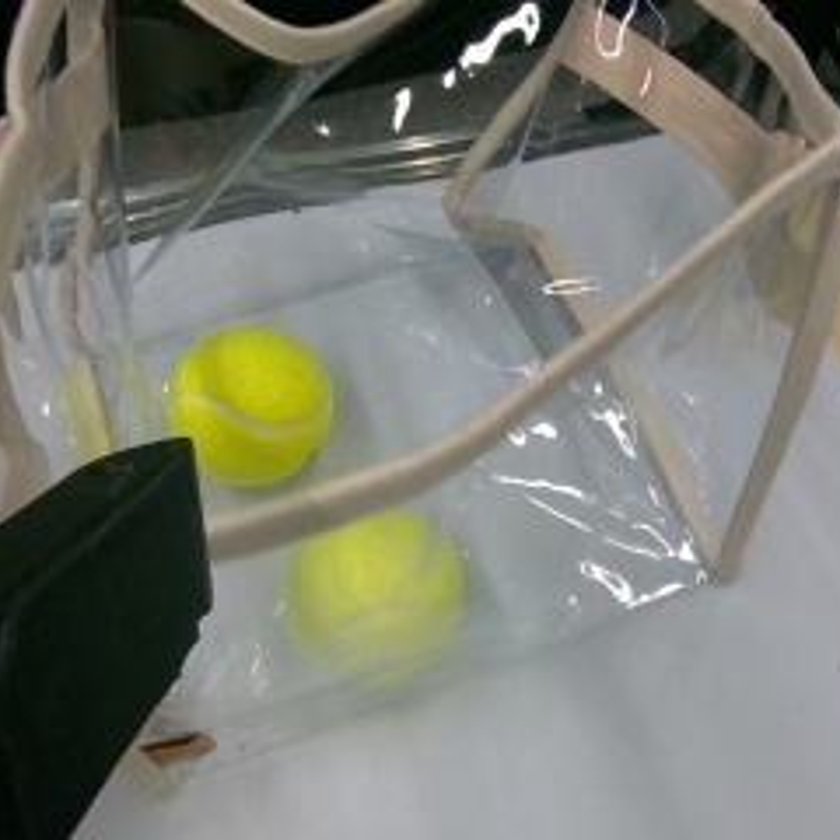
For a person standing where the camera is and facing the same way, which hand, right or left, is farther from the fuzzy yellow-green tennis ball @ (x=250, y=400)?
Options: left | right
right
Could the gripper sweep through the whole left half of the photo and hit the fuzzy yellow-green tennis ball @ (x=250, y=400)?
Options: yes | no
yes
